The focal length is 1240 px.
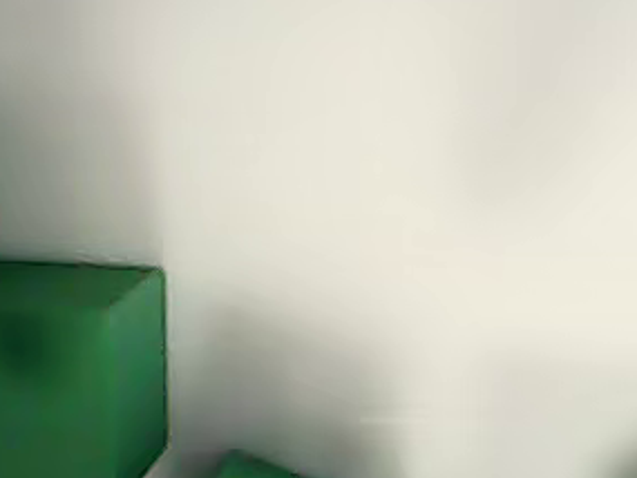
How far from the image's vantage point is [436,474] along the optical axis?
0.426ft

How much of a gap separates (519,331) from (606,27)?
3.3cm

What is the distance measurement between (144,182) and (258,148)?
1.3cm

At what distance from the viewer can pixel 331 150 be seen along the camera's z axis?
128 mm

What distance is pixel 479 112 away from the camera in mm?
126

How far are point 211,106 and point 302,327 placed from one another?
0.03 meters

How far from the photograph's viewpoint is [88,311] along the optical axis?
4.54 inches

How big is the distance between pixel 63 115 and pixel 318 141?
0.093ft

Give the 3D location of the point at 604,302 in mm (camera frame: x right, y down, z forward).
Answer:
(30, 6, 126)

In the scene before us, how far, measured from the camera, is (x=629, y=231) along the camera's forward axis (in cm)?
12.5

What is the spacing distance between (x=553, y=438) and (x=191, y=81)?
0.178 feet

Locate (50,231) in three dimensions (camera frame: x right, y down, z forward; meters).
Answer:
(-0.029, -0.001, 0.133)

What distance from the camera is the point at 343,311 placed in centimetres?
12.9

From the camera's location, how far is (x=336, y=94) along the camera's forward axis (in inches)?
5.03

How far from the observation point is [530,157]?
0.413ft

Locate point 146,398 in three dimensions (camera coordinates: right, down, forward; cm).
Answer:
(-1.8, 1.6, 12.6)

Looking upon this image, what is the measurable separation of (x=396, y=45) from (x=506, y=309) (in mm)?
30

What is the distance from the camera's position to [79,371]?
11.5 centimetres
